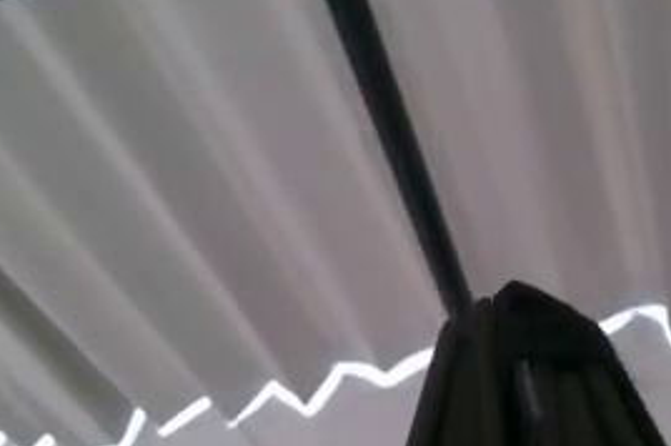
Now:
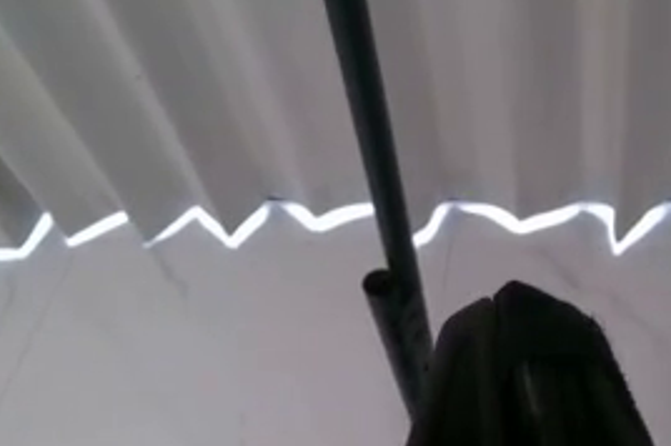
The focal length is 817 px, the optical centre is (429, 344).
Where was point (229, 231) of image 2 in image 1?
[305, 401]
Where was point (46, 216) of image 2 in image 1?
[138, 411]
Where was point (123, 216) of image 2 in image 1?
[207, 400]
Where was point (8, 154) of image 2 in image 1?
[100, 362]
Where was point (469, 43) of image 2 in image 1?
[499, 184]
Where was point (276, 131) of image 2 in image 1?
[337, 296]
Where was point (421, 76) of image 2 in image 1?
[461, 221]
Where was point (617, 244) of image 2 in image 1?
out of view
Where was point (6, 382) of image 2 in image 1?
out of view
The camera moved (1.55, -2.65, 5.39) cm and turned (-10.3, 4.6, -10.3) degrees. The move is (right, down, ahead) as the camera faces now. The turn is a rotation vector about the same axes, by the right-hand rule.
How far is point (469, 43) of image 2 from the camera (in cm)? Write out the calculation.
Match in image 1: (499, 184)
Lens distortion: small
Corrected for the turn = (499, 184) rotated by (10.3, -4.6, 10.3) degrees = (478, 36)
Shift in x = 478 - 469 = 9 px, too small to triangulate
Depth by eye: about 115.5 cm
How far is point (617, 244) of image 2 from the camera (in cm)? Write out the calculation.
Match in image 1: out of view, so can't triangulate
Depth by eye: about 143.2 cm
